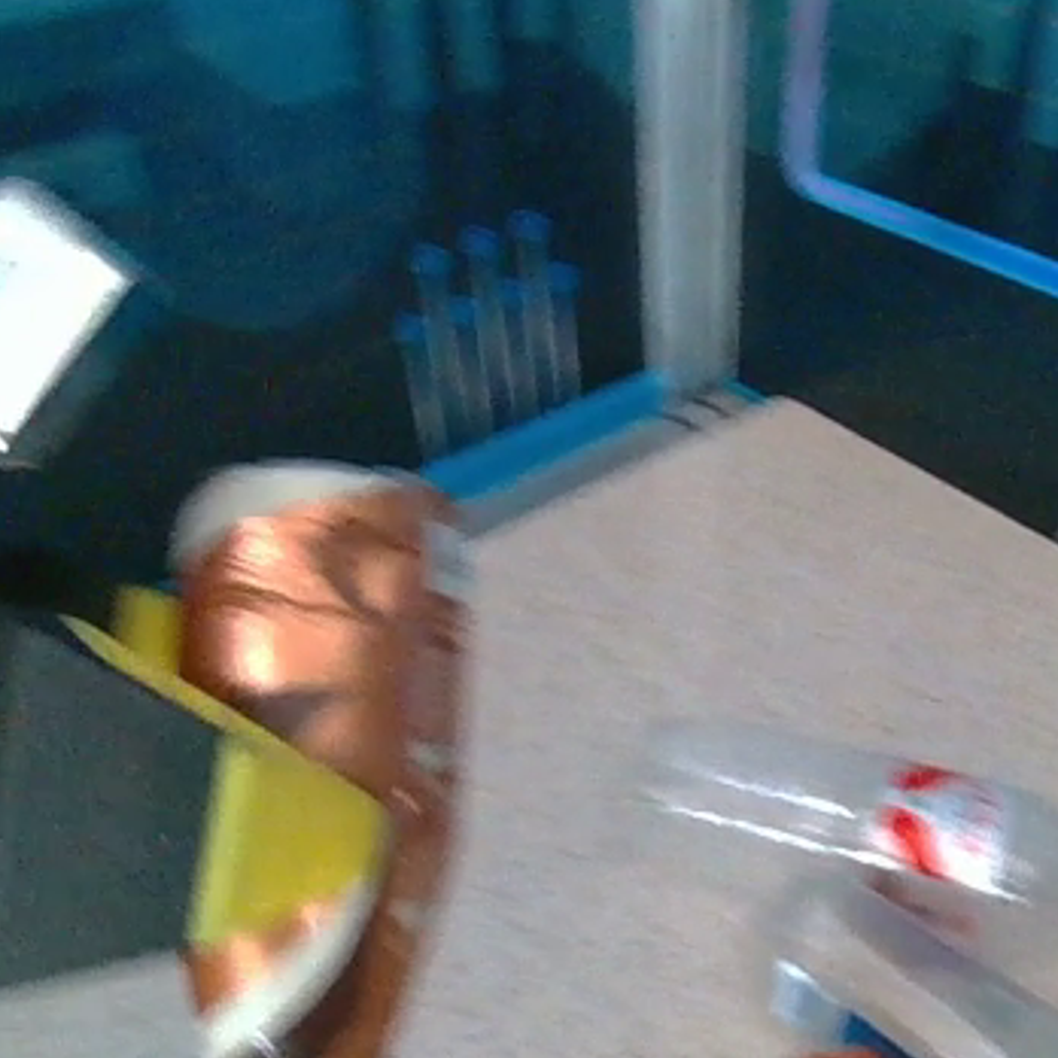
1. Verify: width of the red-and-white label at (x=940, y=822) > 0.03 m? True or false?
True
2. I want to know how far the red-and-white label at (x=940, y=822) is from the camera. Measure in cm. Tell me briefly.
Relative to the camera, the red-and-white label at (x=940, y=822) sits at a depth of 46.9 cm.
